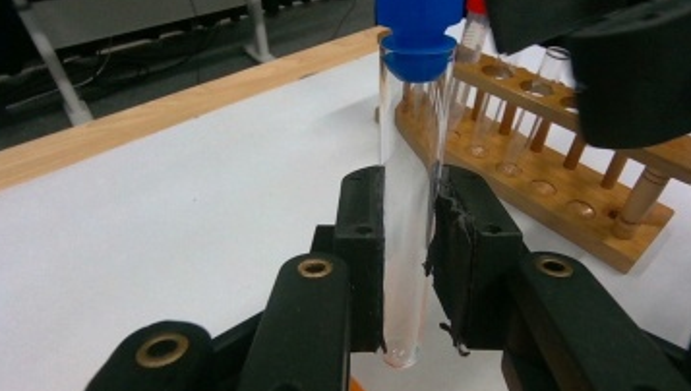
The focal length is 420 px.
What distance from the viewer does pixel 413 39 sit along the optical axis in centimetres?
6.4

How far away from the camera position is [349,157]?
0.359 meters

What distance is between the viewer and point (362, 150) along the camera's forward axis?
0.367 meters

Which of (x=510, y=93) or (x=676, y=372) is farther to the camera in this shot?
(x=510, y=93)

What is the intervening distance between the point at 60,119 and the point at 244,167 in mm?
1586

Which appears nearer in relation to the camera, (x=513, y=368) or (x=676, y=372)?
(x=676, y=372)

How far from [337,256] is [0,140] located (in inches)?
73.25

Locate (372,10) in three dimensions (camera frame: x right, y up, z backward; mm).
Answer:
(154, 1038, -2332)

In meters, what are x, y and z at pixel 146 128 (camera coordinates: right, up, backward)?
(-0.200, 0.068, -0.434)

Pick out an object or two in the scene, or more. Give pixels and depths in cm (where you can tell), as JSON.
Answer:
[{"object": "clear glass test tube", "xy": [407, 198]}, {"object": "wooden rack", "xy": [560, 179], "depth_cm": 30.9}]

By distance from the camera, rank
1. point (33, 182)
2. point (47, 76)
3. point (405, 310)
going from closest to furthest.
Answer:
point (405, 310), point (33, 182), point (47, 76)

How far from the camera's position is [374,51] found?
1.834 feet

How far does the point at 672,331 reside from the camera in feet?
0.759

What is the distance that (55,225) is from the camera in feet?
1.018

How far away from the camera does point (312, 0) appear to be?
2.399 metres

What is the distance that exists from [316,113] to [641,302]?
1.000ft

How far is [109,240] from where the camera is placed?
0.979ft

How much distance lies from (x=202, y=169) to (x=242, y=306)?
14.3 centimetres
